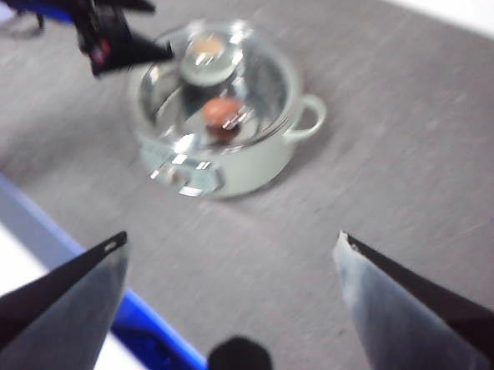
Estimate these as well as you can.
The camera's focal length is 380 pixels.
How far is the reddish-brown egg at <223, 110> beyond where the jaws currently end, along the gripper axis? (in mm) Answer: 419 mm
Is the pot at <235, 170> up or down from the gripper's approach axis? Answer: down
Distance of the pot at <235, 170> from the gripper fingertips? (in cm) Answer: 34.3 cm
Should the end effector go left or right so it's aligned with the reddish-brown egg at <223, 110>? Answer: left
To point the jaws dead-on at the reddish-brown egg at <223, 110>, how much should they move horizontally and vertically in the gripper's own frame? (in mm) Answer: left: 14 mm; down: 45 mm
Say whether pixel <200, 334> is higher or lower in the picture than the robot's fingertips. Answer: lower
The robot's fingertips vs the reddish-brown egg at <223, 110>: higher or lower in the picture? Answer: lower
